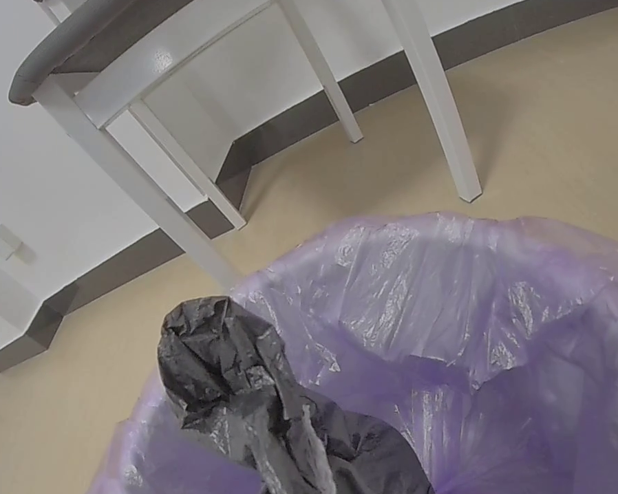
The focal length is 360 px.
(1) Tell me which of point column 109, row 191 and point column 587, row 296 is more distant from the lens.
Solution: Point column 109, row 191 is further away.
(2) Depth comparison between point column 270, row 47 and point column 308, row 123: which is farther?
Solution: The more distant is point column 308, row 123.
(3) whether point column 174, row 31 is farther from the viewer than point column 4, row 459
True or false?
Solution: False
(4) Next, the distance between point column 587, row 296 and point column 174, row 31.
Solution: Just about 34.1 cm.
(5) Distance of point column 16, row 89 from the lens?
Solution: The depth is 24.2 cm.
